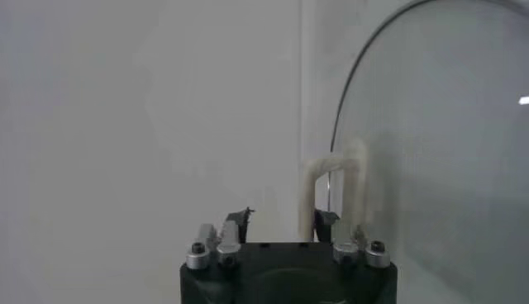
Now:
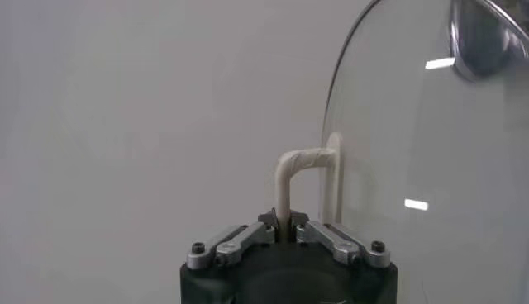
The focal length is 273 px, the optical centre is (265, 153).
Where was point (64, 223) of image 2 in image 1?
out of view
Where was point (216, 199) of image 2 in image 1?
out of view
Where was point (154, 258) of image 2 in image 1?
out of view
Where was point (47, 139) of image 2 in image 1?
out of view
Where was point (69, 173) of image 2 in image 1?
out of view
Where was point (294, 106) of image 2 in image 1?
[54, 20]
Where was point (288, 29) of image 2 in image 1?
out of view
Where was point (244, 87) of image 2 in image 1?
out of view
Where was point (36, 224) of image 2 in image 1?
out of view
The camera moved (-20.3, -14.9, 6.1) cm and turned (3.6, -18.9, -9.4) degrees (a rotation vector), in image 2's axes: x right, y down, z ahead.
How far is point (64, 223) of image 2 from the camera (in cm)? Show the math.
In image 1: out of view, so can't triangulate
Estimated depth ≈ 52.3 cm
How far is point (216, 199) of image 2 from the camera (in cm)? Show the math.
In image 1: out of view, so can't triangulate
Estimated depth ≈ 50.2 cm
